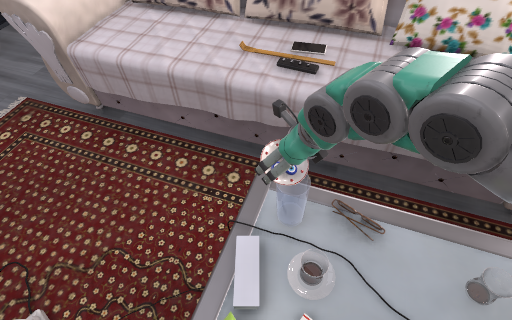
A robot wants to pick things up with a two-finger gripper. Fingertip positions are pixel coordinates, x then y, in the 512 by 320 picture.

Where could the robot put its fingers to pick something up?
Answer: [[231, 272], [263, 272]]

